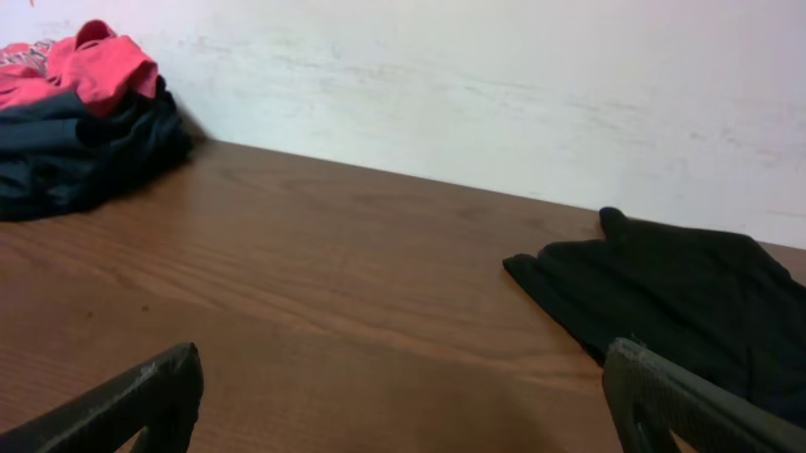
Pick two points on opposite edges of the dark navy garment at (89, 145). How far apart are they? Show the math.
Actual span ≈ 10.7 cm
Endpoints: (82, 103), (99, 203)
Span in pixels = √((99 − 82)² + (203 − 103)²) = 101 px
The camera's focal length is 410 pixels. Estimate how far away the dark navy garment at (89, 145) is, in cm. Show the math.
Distance = focal length × actual span ÷ span in pixels = 410 × 10.7 ÷ 101 = 43.4 cm
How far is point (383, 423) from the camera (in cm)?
26.7
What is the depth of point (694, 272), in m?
0.455
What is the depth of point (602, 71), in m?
0.506
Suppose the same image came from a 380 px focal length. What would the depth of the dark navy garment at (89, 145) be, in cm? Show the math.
Distance = focal length × actual span ÷ span in pixels = 380 × 10.7 ÷ 101 = 40.3 cm
